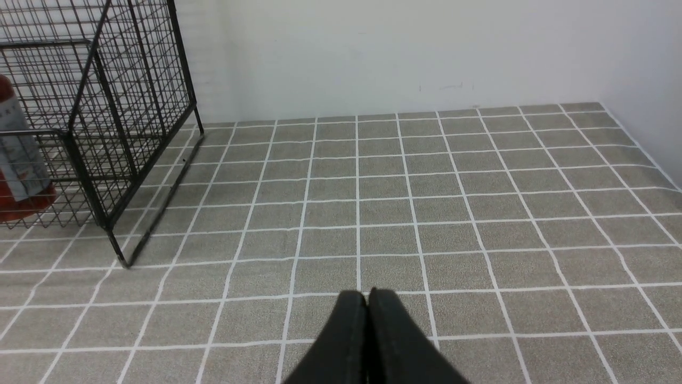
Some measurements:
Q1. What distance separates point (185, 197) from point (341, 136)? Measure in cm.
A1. 18.4

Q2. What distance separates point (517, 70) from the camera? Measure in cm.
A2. 55.8

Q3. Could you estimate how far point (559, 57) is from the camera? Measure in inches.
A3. 21.5

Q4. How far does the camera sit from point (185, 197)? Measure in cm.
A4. 46.6

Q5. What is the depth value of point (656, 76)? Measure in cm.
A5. 55.7

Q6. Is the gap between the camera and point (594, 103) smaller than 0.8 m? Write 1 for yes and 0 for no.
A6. 1

